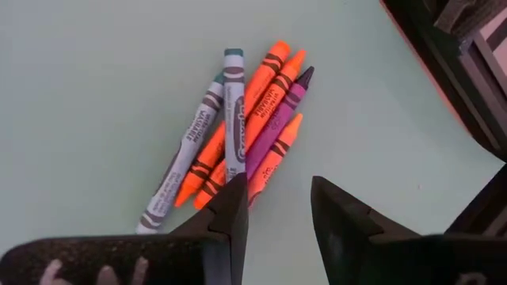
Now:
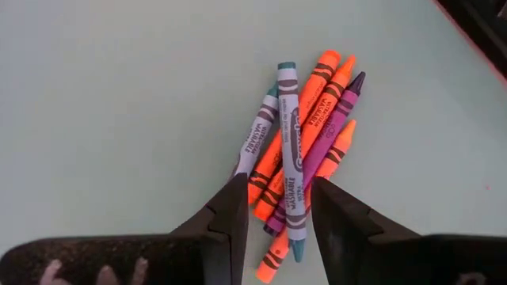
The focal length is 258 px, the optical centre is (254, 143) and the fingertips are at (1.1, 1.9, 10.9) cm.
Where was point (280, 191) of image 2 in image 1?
[221, 182]
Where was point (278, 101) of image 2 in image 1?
[223, 89]
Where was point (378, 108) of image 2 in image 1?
[324, 104]
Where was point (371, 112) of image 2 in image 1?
[317, 108]
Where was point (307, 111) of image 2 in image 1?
[254, 101]
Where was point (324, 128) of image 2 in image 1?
[270, 120]
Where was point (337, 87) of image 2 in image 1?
[285, 79]
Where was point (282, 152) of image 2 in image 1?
[225, 141]
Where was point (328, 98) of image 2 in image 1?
[275, 89]
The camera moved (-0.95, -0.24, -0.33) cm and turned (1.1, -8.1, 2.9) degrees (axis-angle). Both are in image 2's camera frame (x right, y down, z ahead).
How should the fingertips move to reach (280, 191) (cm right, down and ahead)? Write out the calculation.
In image 1: (221, 182)
Lens distortion: small
With the camera's turn undone = (221, 182) rotated by (-1.1, 8.1, -2.9) degrees = (260, 187)
Shift in x = 260 - 280 = -20 px
Pixels from centre = 260 - 254 = 6 px
Depth = (focal length * move right - pixels from centre * move ahead) / shift = (258 * (-0.95) - 6 * (-0.33)) / (-20) = (-245.1 - (-1.98)) / (-20) = -243.12 / (-20) = 12.2 cm
Right of the camera = (x - centre x) * depth / focal length = (280 - 254) * 12.2 / 258 = 1.2 cm
Down from the camera = (y - centre y) * depth / focal length = (191 - 143) * 12.2 / 258 = 2.3 cm
Offset = (right, down, depth) - fingertips = (1.2, 2.3, 12.2) - (1.1, 1.9, 10.9) = (0.1, 0.4, 1.3) cm
Between the fingers? maybe
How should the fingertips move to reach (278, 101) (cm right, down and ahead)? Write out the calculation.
In image 1: (223, 89)
Lens distortion: small
With the camera's turn undone = (223, 89) rotated by (-1.1, 8.1, -2.9) degrees = (257, 95)
Shift in x = 257 - 278 = -21 px
Pixels from centre = 257 - 254 = 3 px
Depth = (focal length * move right - pixels from centre * move ahead) / shift = (258 * (-0.95) - 3 * (-0.33)) / (-21) = (-245.1 - (-0.99)) / (-21) = -244.11 / (-21) = 11.6 cm
Right of the camera = (x - centre x) * depth / focal length = (278 - 254) * 11.6 / 258 = 1.1 cm
Down from the camera = (y - centre y) * depth / focal length = (101 - 143) * 11.6 / 258 = -1.9 cm
Offset = (right, down, depth) - fingertips = (1.1, -1.9, 11.6) - (1.1, 1.9, 10.9) = (0.0, -3.8, 0.7) cm
Between the fingers? no
